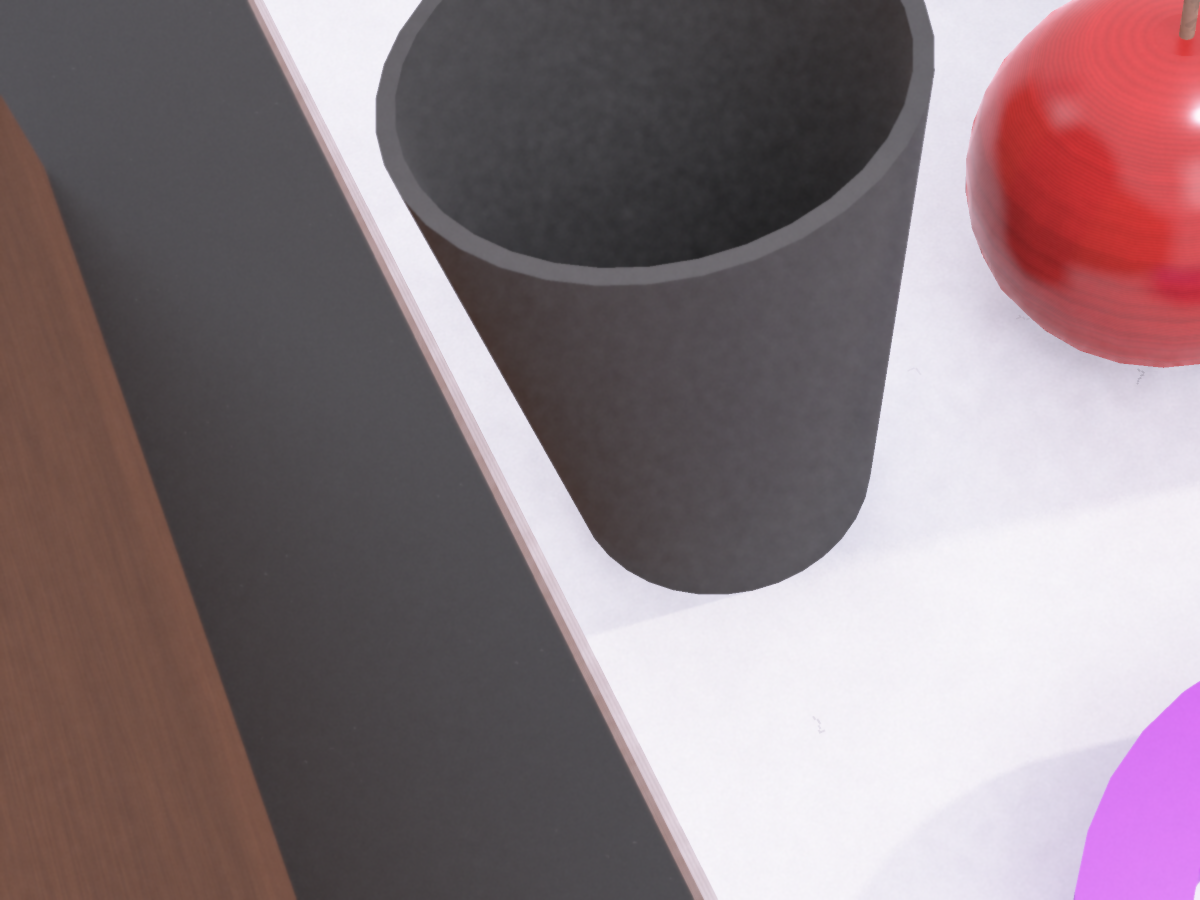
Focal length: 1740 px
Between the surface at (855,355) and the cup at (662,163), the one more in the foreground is the surface at (855,355).
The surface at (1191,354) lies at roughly 0.306 m from the camera.
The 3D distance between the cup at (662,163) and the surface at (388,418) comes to 1.178 m.
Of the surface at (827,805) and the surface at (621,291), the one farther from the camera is the surface at (827,805).
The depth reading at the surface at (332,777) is 1.289 m.
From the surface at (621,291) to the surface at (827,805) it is 0.108 m.
